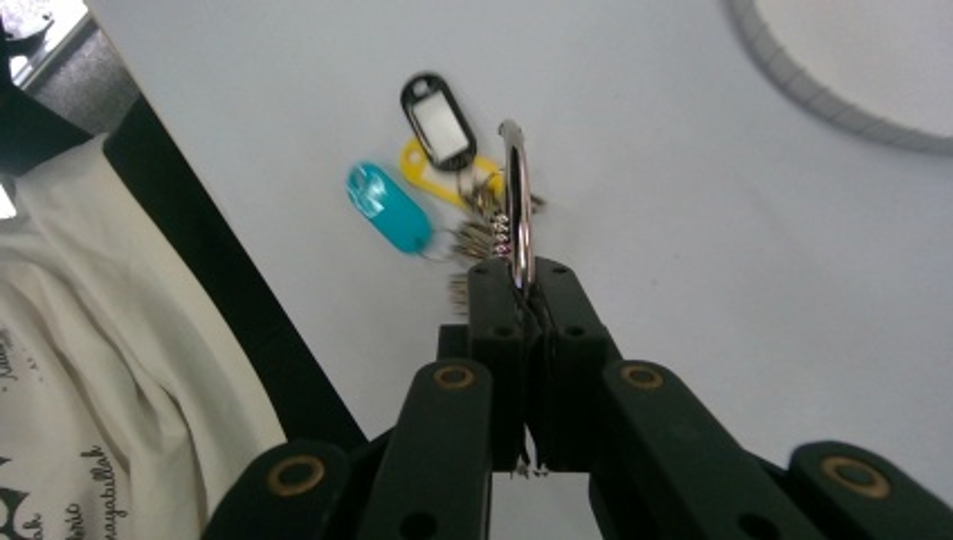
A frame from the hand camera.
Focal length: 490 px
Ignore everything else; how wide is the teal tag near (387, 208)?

Maybe 2.0 centimeters.

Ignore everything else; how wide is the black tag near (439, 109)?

Maybe 2.1 centimeters.

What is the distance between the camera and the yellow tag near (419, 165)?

That's 21.1 centimeters.

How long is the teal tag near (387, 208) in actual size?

About 4.9 centimeters, I think.

